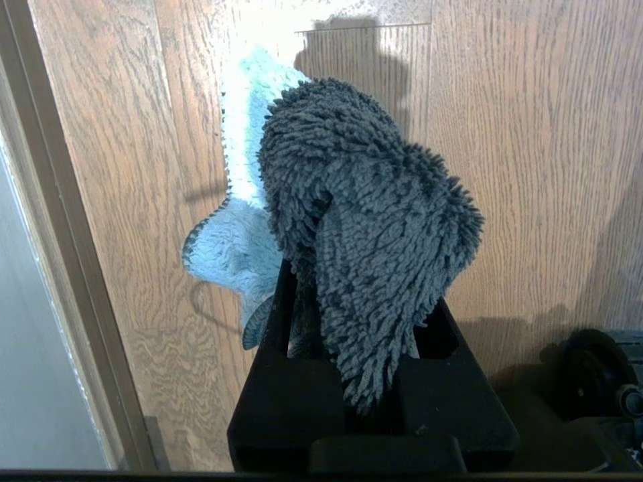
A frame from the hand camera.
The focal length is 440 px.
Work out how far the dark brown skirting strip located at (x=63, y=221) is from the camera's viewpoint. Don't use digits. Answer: Forty-three centimetres
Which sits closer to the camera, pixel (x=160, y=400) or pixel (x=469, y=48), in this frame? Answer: Pixel (x=469, y=48)
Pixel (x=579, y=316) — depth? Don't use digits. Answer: Fifty-three centimetres
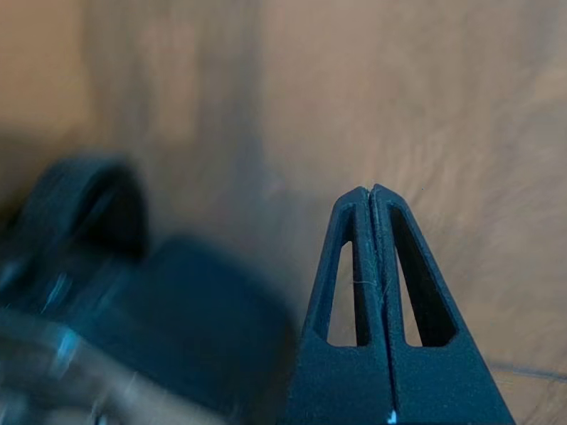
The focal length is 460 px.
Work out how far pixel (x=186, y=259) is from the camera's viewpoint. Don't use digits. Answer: Fifty-two centimetres
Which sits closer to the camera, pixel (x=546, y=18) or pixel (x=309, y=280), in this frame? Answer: Pixel (x=546, y=18)
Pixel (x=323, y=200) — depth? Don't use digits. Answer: Forty-nine centimetres
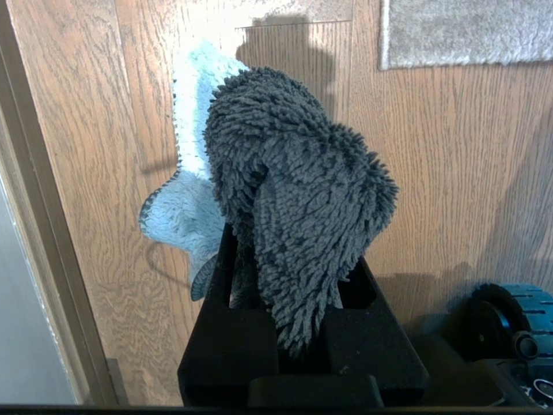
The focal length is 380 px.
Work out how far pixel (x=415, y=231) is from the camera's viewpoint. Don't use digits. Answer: Fifty-two centimetres
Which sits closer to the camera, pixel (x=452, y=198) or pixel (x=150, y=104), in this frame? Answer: Pixel (x=150, y=104)
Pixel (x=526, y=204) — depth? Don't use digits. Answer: Fifty-one centimetres
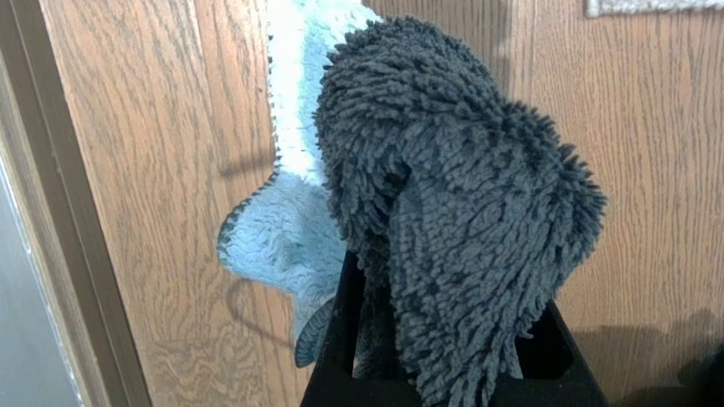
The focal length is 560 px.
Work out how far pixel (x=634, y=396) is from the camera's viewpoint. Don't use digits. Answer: Fifty-four centimetres
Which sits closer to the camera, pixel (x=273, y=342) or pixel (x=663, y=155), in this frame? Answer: Pixel (x=663, y=155)
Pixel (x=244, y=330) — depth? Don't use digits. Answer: Fifty-four centimetres
